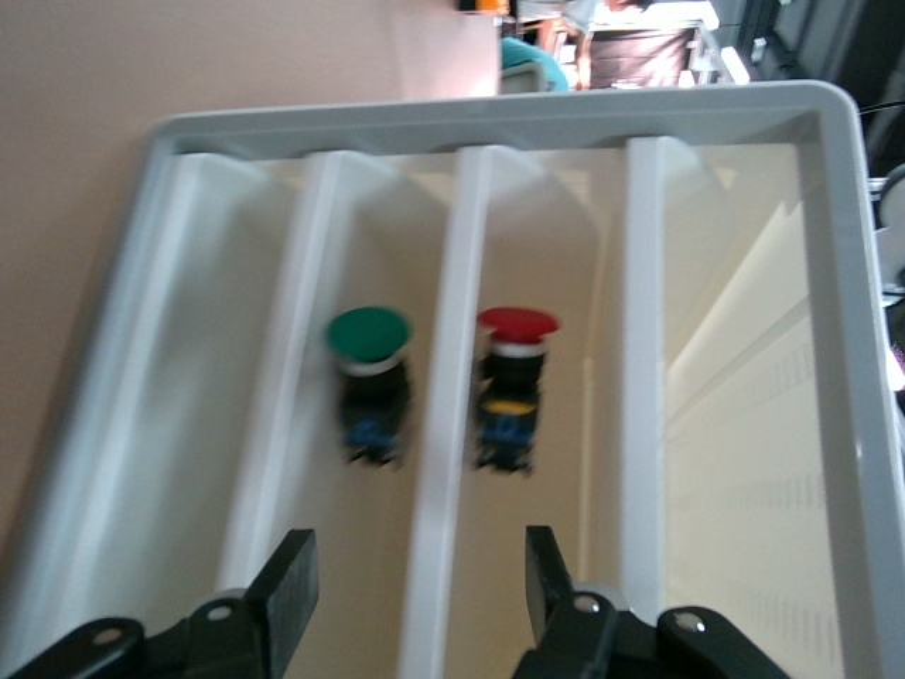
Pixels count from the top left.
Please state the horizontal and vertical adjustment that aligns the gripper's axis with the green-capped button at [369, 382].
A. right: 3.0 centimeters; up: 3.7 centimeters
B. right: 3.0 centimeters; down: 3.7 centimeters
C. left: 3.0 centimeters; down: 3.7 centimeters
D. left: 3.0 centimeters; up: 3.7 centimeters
D.
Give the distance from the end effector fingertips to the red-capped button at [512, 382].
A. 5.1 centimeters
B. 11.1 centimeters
B.
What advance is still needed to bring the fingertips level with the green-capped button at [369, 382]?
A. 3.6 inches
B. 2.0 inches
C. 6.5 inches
A.
